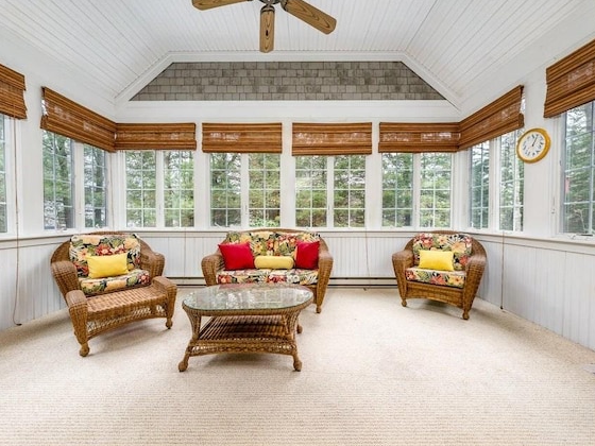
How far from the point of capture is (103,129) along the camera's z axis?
4128 mm

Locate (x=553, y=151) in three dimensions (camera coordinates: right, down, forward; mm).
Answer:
(2548, -715, 2726)

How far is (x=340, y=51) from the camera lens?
4237 millimetres

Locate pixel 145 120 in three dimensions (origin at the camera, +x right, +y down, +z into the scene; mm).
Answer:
(-2375, -1602, 4421)

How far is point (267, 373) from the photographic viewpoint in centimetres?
201

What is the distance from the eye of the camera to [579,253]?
2.37 m

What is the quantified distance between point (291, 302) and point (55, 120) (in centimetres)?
351

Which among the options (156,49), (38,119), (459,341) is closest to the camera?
(459,341)

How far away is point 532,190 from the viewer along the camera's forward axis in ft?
9.64

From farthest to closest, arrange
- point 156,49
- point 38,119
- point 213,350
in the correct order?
1. point 156,49
2. point 38,119
3. point 213,350

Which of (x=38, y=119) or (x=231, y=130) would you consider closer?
(x=38, y=119)

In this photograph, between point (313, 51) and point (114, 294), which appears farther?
point (313, 51)

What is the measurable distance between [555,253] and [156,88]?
5508 mm

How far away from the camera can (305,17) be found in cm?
247

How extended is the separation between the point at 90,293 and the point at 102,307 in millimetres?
546

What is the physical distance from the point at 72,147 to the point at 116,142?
691 mm

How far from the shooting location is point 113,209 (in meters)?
4.47

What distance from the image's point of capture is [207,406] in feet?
5.53

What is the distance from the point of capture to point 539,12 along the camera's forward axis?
260 cm

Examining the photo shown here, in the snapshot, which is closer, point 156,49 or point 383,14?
point 383,14

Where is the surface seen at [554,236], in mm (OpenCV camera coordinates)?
(2539, 130, 2706)

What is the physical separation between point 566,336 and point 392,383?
74.6 inches

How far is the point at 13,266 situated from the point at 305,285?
2991 millimetres
